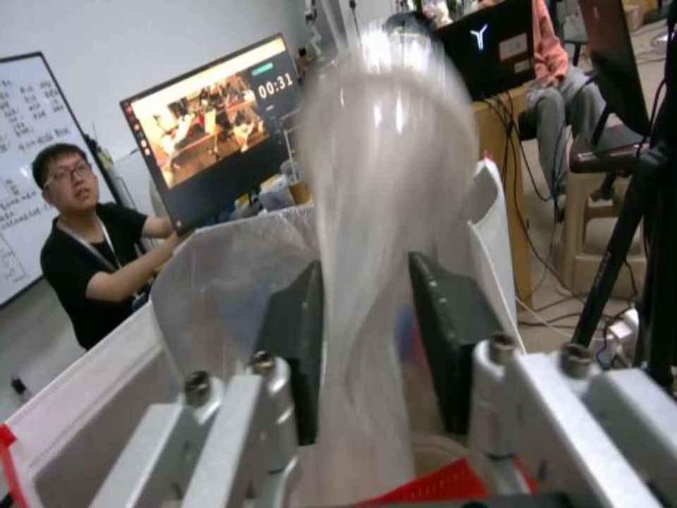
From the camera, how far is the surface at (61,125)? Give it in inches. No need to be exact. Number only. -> 87
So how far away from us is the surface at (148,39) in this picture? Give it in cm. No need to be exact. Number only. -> 289
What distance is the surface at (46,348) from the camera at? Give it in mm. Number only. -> 2139
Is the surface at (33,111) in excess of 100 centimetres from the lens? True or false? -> True.
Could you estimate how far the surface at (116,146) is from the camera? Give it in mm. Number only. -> 2556
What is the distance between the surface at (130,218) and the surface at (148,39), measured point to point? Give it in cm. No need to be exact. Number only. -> 185
